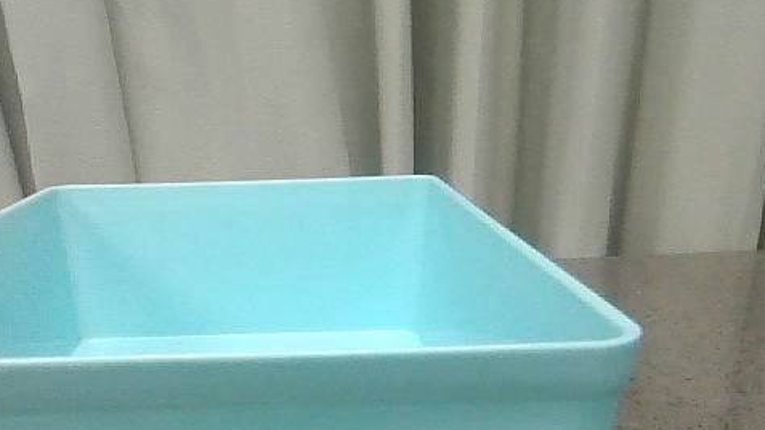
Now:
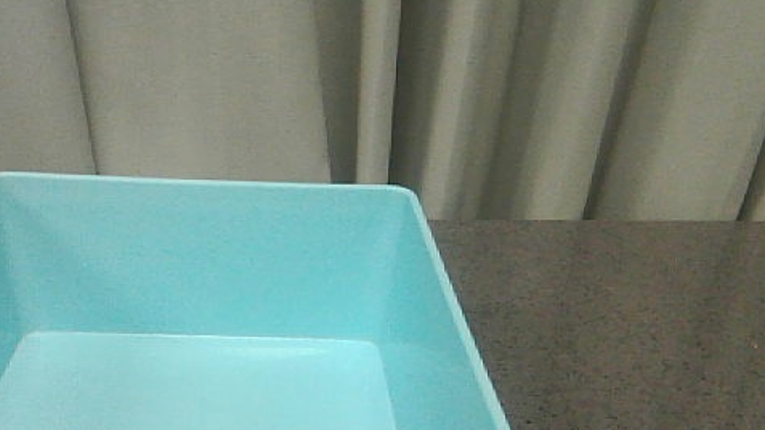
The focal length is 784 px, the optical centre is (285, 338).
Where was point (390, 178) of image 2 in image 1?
hidden
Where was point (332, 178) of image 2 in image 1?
hidden
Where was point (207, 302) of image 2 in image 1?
[251, 302]
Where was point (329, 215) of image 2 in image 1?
[360, 206]
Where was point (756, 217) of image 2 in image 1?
out of view
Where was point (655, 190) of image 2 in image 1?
[674, 224]
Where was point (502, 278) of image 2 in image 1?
hidden
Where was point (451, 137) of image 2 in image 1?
[471, 185]
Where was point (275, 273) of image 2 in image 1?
[313, 267]
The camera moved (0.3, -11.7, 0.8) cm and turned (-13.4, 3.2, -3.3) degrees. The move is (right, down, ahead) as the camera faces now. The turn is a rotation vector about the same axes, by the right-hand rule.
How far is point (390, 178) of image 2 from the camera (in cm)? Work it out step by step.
Match in image 1: hidden, so can't triangulate
Depth ≈ 66.7 cm
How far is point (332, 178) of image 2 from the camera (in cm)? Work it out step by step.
Match in image 1: hidden, so can't triangulate
Depth ≈ 65.1 cm
